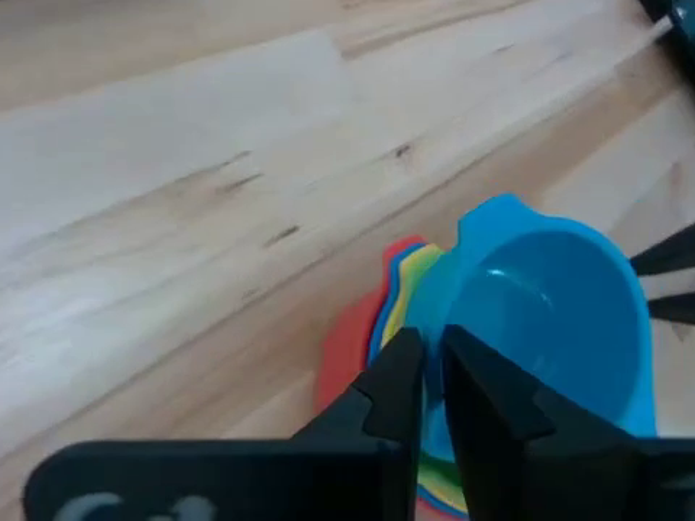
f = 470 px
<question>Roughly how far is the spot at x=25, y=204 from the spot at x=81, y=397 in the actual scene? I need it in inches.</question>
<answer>Approx. 2.6 inches</answer>
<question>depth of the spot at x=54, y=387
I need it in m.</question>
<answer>Approx. 0.150 meters</answer>
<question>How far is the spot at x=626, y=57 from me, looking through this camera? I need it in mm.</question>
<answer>Approx. 350 millimeters</answer>
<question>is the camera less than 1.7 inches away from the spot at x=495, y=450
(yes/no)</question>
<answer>No</answer>
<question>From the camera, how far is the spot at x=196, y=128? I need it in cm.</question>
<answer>Approx. 19.2 centimeters</answer>
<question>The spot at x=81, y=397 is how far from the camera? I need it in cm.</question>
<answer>Approx. 15.2 centimeters</answer>
